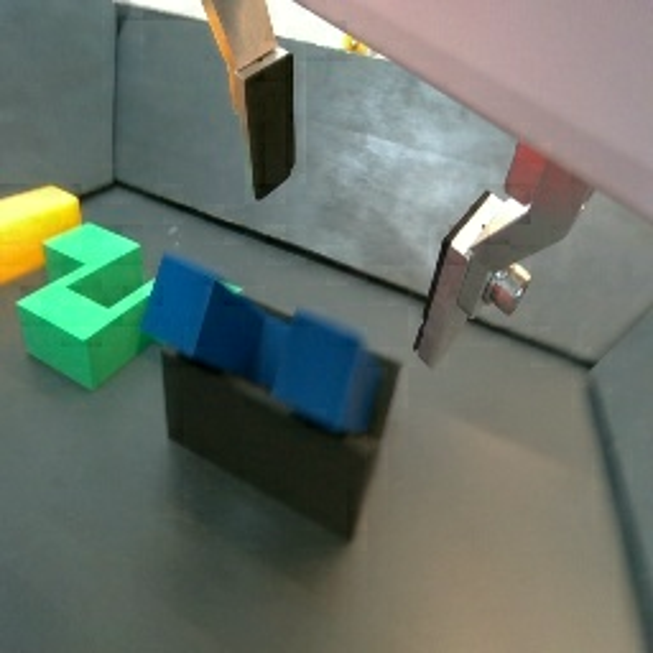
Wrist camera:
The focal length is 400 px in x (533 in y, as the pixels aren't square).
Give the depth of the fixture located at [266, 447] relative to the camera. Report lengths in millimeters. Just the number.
208
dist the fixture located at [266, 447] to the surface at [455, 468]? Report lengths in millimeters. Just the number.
125
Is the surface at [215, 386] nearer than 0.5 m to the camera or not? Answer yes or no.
yes
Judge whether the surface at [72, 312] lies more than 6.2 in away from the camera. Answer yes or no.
yes
